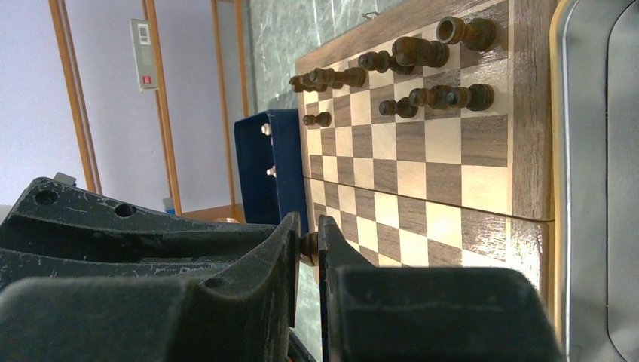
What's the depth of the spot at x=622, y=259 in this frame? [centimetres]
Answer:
Roughly 16.1 centimeters
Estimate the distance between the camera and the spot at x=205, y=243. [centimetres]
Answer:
Roughly 15.6 centimeters
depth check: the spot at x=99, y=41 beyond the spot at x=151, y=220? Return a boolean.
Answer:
True
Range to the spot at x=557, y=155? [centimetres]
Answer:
Roughly 13.7 centimeters
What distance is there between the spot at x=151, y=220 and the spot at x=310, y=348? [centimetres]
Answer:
Roughly 48.2 centimeters
